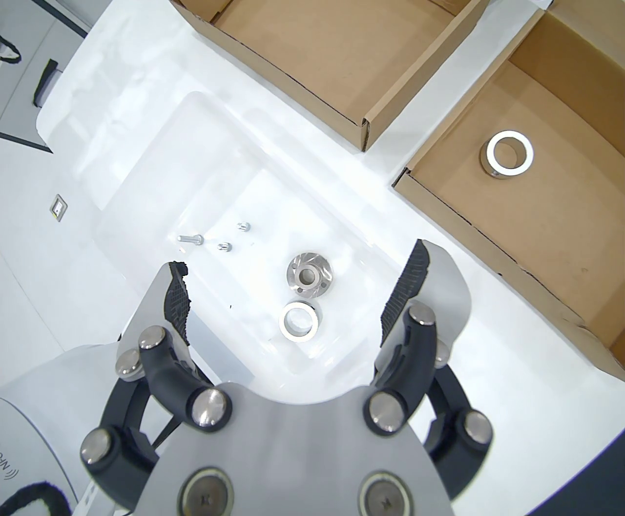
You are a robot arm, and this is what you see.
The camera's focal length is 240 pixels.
What's the range from the camera to the spot at pixel (135, 70)? Answer: About 35.1 cm.
What's the range from the camera to the metal disc at (308, 277)? Answer: About 28.3 cm.
What's the range from the camera to the spot at pixel (344, 374)? Answer: About 29.1 cm.
What's the range from the camera to the spot at pixel (390, 112)? Answer: About 24.0 cm.
What's the range from the camera to the spot at pixel (482, 208)? Answer: About 25.4 cm.
What's the range from the camera to the spot at pixel (83, 168)? Answer: About 37.8 cm.
How far back from the lens is the spot at pixel (276, 251)? Answer: 30.8 cm, roughly.
the depth at the spot at pixel (450, 249)? Answer: About 26.1 cm from the camera.
